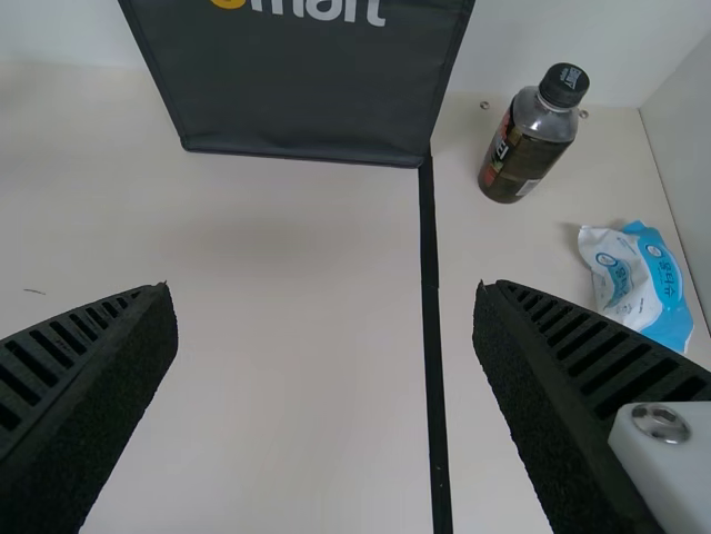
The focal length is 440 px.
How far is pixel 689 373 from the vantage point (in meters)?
0.072

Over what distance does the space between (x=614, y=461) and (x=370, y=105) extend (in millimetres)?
441

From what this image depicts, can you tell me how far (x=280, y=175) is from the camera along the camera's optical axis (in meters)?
0.520

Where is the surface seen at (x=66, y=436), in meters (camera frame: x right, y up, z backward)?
(-0.046, -0.027, -0.069)

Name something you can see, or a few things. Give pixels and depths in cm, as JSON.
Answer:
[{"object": "black-capped dark bottle", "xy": [528, 146], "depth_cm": 43.1}]

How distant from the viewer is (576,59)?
0.550 meters

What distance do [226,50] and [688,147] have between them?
0.538 meters

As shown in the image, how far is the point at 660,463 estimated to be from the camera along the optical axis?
0.182ft

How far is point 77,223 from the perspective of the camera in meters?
0.476

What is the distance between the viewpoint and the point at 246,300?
1.482 feet

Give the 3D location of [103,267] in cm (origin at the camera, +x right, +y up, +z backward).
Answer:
(-26.6, -0.1, -45.6)

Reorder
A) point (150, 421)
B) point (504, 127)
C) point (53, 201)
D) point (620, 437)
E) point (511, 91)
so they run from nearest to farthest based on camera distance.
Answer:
1. point (620, 437)
2. point (150, 421)
3. point (504, 127)
4. point (53, 201)
5. point (511, 91)

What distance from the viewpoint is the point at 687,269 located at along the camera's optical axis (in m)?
0.510

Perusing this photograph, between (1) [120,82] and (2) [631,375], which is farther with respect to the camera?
(1) [120,82]

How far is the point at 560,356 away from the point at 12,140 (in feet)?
2.115

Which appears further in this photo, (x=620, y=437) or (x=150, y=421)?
(x=150, y=421)

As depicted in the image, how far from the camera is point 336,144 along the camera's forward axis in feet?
1.676

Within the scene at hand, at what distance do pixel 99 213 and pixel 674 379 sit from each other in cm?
53.9
